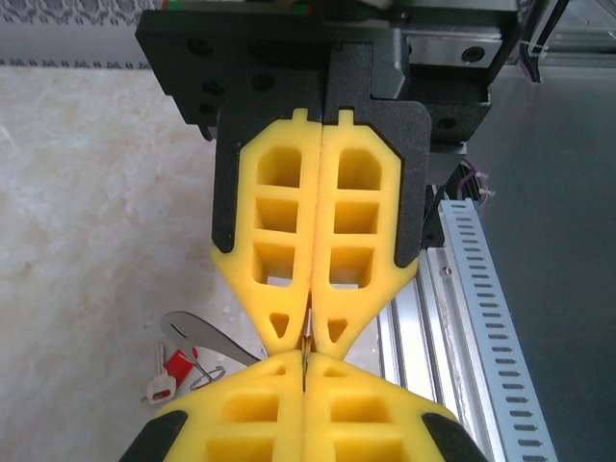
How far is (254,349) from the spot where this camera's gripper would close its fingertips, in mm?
261

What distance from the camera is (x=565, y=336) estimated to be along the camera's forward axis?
1.147 ft

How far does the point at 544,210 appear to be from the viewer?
0.444m

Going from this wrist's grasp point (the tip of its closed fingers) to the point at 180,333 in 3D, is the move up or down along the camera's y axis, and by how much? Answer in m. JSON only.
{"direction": "down", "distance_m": 0.056}

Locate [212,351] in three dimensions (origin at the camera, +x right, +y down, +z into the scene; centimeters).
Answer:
(-8.0, 10.6, 34.0)

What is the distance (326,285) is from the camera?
9.3cm

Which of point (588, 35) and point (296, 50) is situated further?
point (588, 35)

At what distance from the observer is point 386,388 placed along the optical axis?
73 millimetres

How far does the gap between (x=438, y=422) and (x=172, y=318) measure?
325 millimetres

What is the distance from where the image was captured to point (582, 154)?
50.5 centimetres

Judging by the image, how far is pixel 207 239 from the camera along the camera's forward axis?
16.29 inches

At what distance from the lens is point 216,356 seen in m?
0.336

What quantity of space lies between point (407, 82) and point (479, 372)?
310mm

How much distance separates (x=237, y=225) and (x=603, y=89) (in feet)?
2.441

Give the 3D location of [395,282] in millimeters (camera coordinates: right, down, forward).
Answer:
(23, 12, 92)

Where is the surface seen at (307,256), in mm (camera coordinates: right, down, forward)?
(1, 5, 93)

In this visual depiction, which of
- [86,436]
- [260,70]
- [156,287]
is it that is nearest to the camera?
[260,70]

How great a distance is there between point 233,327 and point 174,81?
276 millimetres

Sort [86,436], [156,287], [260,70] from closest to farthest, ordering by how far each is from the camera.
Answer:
[260,70]
[86,436]
[156,287]

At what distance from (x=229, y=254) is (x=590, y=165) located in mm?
570

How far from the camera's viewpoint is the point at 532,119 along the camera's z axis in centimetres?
54.8

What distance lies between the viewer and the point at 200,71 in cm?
10.8

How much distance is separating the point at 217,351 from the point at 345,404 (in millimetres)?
282

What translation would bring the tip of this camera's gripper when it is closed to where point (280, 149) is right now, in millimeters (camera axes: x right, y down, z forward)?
(-6, -55, 1)

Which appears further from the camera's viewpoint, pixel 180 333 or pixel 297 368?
pixel 180 333

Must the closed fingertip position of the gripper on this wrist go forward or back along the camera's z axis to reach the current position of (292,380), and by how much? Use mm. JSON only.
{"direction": "back", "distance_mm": 18}

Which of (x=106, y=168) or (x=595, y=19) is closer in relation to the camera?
(x=106, y=168)
